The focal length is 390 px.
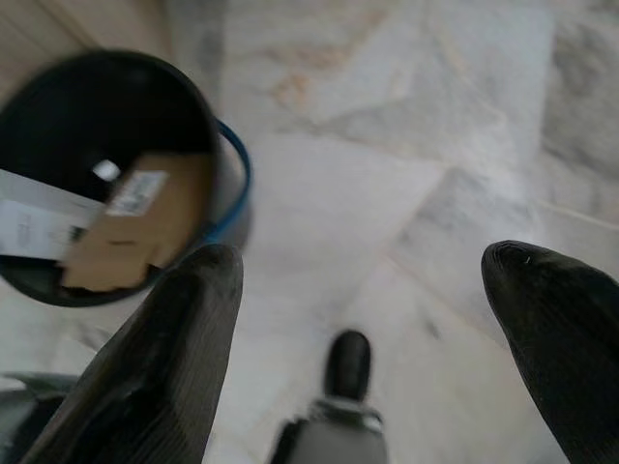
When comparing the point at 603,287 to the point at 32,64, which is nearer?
the point at 603,287

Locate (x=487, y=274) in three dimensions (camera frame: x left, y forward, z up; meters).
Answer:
(-0.045, 0.098, -0.012)

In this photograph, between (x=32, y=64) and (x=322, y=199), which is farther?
(x=322, y=199)

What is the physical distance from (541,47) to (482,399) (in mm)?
595

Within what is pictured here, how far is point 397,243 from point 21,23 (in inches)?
22.52

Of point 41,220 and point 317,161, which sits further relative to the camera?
point 317,161

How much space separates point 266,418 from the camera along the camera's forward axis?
64.9 centimetres

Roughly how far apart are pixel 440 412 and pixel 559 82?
0.583 meters

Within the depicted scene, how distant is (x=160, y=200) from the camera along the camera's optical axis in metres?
0.516

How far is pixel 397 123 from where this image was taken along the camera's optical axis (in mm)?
678

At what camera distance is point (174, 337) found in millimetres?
60

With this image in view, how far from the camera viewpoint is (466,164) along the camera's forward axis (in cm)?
66.3

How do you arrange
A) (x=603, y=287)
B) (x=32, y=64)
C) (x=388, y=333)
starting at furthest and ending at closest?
(x=388, y=333)
(x=32, y=64)
(x=603, y=287)

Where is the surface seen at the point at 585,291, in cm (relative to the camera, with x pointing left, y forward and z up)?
(-4.6, 6.5, -1.1)

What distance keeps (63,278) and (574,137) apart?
781mm

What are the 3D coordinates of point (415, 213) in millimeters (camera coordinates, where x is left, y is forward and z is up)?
(-180, 660, 23)

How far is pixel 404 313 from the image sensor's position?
0.645 m

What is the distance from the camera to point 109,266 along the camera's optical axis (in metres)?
0.452

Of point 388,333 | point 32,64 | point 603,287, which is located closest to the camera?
point 603,287

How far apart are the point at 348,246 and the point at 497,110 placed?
34.5cm

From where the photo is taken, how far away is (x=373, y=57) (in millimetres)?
690

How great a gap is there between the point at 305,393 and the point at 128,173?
1.468 feet

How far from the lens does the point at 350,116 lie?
2.251 feet
